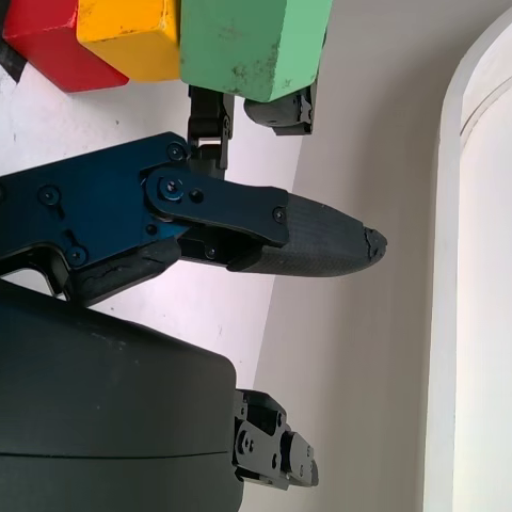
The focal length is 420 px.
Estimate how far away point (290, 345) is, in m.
0.91
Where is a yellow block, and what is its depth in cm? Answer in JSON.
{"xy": [132, 34], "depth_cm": 18.4}
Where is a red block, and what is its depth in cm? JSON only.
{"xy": [40, 27], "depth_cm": 20.0}
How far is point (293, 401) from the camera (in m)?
0.87
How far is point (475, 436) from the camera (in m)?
0.76
